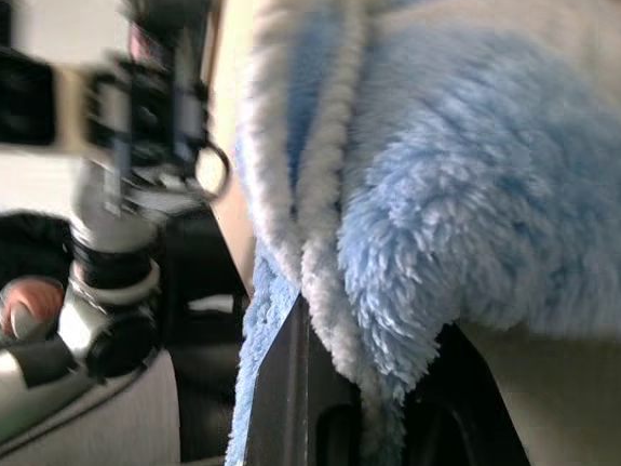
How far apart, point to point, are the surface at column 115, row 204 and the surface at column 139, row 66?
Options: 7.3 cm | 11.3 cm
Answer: 7.3 cm
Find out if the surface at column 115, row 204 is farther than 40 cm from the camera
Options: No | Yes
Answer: No
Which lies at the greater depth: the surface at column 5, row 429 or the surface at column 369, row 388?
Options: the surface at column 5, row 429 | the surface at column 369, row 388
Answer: the surface at column 5, row 429
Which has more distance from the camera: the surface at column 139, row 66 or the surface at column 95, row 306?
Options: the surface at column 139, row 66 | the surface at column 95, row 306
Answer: the surface at column 95, row 306
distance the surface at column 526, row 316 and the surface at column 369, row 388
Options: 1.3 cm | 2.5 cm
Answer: 2.5 cm
